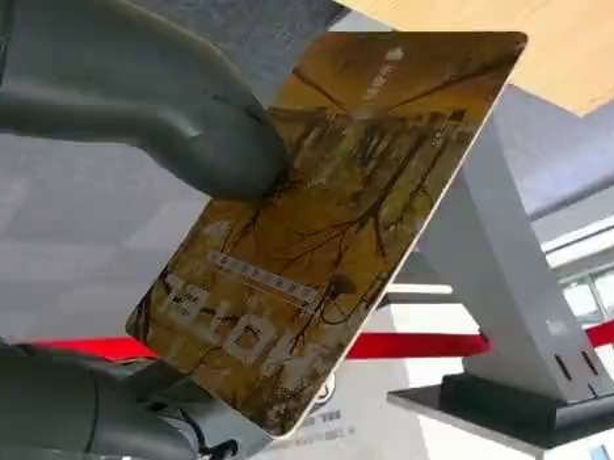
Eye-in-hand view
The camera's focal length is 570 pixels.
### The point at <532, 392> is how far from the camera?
0.983 metres or so.

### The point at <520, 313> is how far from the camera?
1.018 metres or so.

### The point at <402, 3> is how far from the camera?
0.302 metres or so.

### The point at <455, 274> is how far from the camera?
1.128 metres or so.

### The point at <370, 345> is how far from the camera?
0.981 metres or so.

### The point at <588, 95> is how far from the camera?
0.461 metres or so.

